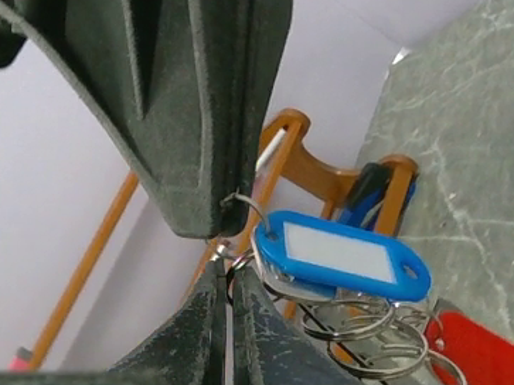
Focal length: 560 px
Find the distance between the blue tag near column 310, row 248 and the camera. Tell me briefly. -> Roughly 14.0 cm.
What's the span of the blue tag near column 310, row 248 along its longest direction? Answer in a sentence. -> That's around 4.8 cm.
